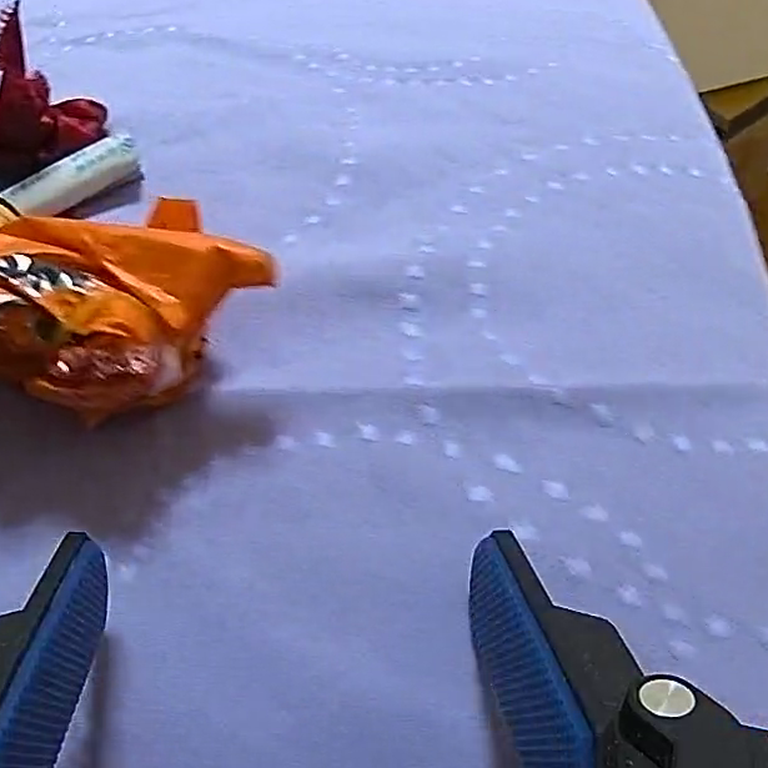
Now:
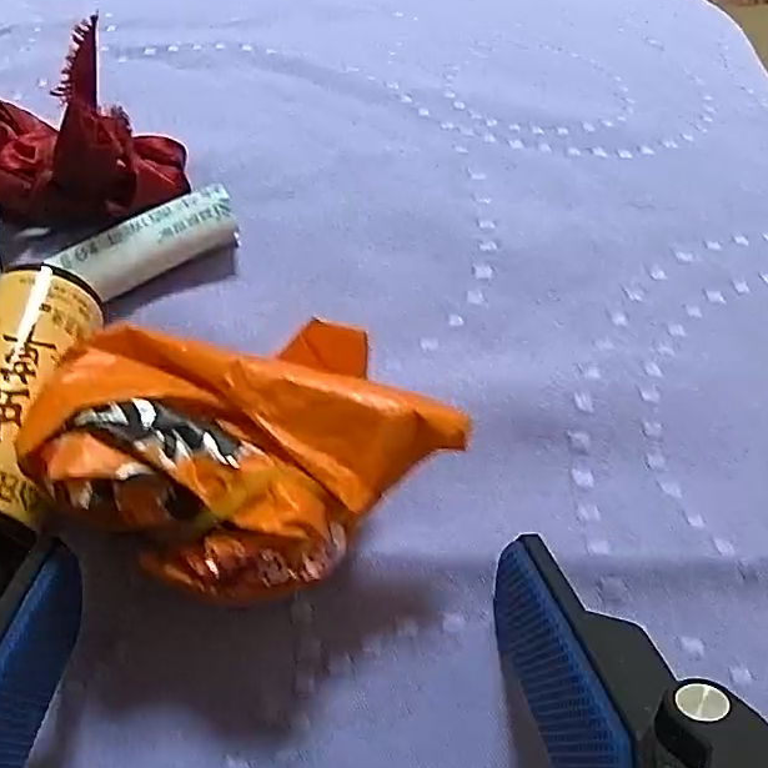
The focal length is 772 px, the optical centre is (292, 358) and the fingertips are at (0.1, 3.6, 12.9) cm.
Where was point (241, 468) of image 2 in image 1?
[88, 295]
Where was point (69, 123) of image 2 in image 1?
[3, 89]
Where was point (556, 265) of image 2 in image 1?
[409, 171]
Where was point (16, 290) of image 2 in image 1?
out of view
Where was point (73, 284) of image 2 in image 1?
out of view
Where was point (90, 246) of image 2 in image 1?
[22, 185]
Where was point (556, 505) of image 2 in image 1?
[383, 348]
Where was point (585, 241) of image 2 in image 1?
[437, 151]
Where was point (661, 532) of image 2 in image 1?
[477, 369]
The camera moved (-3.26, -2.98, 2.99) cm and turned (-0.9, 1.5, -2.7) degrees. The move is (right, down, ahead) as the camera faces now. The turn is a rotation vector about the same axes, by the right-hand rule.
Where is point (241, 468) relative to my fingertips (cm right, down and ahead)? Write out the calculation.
Same point in image 1: (88, 295)
Lens distortion: small
Corrected for the turn = (88, 295) rotated by (0.9, -1.5, 2.7) degrees = (69, 272)
Disparity in y = 272 - 468 = -196 px
Pixels from centre = 272 - 358 = -86 px
Depth = (focal length * move down - pixels from centre * move ahead) / disparity = (772 * (-2.98) - (-86) * 2.99) / (-196) = (-2300.56 - (-257.14)) / (-196) = -2043.42 / (-196) = 10.4 cm
Right of the camera = (x - centre x) * depth / focal length = (241 - 292) * 10.4 / 772 = -0.7 cm
Down from the camera = (y - centre y) * depth / focal length = (468 - 358) * 10.4 / 772 = 1.5 cm
Offset = (right, down, depth) - fingertips = (-0.7, 1.5, 10.4) - (0.1, 3.6, 12.9) = (-0.8, -2.1, -2.5) cm
Between the fingers? no
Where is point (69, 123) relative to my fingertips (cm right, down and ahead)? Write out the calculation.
Same point in image 1: (3, 89)
Lens distortion: too large to triangulate
Estimated depth ≈ 16.6 cm
Right of the camera ≈ -5.1 cm
Down from the camera ≈ -5.4 cm
Offset = (right, down, depth) - fingertips = (-5.1, -5.4, 16.6) - (0.1, 3.6, 12.9) = (-5.2, -9.0, 3.7) cm
Between the fingers? no
